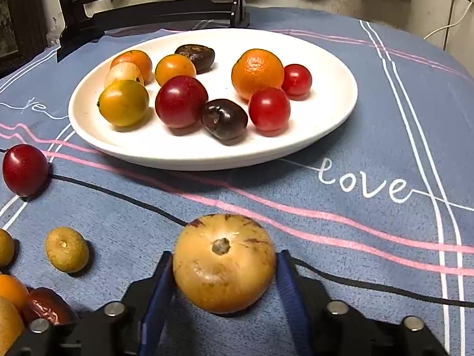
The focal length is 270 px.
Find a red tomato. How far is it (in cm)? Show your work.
Position in the image: (270, 105)
Edges: (248, 109), (290, 109)
Apparent span = 290 - 248 = 42 px
Real span: about 2.9 cm
Distance from the camera = focal length * real span / apparent span = 270 * 2.9 / 42 = 18.6 cm
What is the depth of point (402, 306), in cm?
10.2
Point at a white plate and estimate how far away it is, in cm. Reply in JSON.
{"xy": [253, 148], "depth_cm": 13.6}
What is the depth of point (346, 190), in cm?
15.5
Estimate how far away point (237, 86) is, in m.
0.205
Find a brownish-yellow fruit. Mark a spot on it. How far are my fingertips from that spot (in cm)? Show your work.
Where the fingertips would meet: pixel (229, 263), depth: about 12.9 cm
Brownish-yellow fruit: pixel (224, 258), depth: about 10.4 cm
Forward = object depth - fingertip depth = 10.4 - 12.9 = -2.5 cm
Right of the fingertips: about -0.2 cm
Down from the fingertips: about -0.9 cm
Total distance = sqrt(forward^2 + right^2 + down^2) = sqrt((-2.5)^2 + (-0.2)^2 + (-0.9)^2) = 2.7 cm
